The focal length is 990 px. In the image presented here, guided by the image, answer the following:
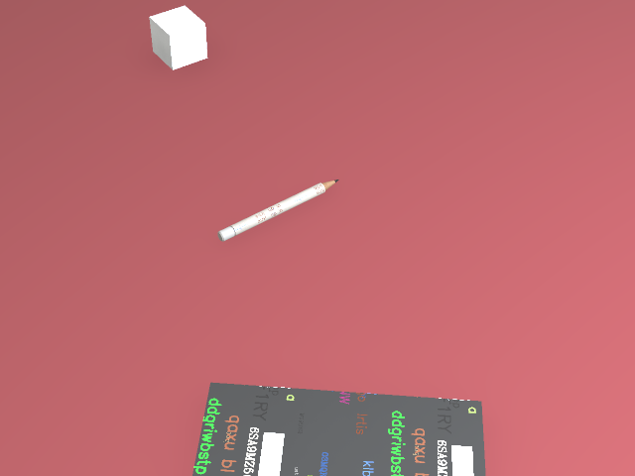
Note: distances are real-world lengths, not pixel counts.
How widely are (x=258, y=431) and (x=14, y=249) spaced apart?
26.7 cm

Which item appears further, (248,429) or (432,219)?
(432,219)

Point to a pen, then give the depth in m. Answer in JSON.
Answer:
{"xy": [274, 210], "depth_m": 0.803}

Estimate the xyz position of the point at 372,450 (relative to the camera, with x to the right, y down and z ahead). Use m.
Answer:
(0.035, 0.136, 0.629)

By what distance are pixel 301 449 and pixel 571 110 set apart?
0.47m

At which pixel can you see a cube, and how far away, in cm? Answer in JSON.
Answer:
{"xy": [179, 37], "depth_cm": 93.9}

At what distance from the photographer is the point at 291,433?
63.7 cm

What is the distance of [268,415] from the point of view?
64.8 cm

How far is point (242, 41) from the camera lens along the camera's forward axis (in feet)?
3.27

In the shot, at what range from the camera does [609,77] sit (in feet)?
3.17

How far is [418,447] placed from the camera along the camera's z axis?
0.63 m

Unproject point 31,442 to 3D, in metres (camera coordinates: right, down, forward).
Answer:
(-0.186, 0.133, 0.647)

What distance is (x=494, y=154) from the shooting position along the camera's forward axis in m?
0.88

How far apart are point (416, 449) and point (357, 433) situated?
0.04m

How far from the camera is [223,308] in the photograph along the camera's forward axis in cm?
73.5

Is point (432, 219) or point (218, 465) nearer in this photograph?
point (218, 465)

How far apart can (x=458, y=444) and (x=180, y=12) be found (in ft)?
1.74

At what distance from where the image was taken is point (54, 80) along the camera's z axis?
94.0 cm

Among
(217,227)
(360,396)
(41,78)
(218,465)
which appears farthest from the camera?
(41,78)
